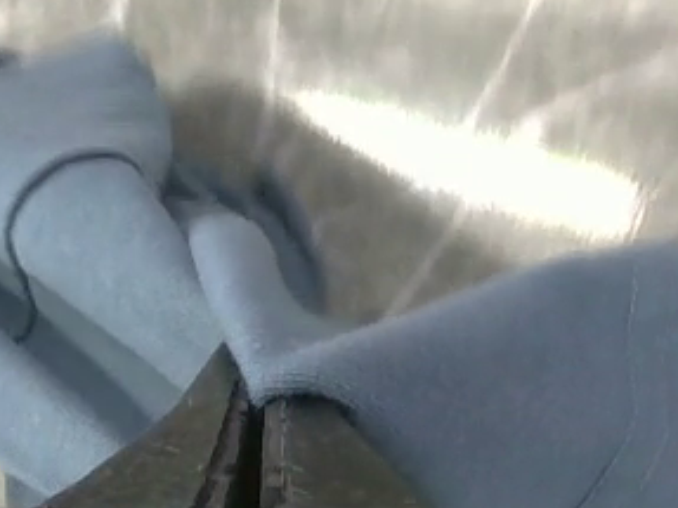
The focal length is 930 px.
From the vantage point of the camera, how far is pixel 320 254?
46.0 cm

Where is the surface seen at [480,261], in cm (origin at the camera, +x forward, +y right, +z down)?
(41.9, 6.3, 0.3)

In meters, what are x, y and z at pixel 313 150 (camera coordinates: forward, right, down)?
(0.466, -0.013, -0.052)

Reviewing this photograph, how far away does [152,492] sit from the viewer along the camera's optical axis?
0.271ft

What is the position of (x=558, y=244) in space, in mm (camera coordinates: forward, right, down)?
(402, 94, -4)

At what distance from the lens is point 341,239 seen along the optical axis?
1.494ft

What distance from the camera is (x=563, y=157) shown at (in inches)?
15.87

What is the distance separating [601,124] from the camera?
15.61 inches

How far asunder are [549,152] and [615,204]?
37 millimetres

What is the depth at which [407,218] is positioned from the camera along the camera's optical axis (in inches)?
17.25

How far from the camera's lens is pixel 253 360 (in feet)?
0.412

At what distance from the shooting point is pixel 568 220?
1.315 feet

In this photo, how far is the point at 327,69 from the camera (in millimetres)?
466
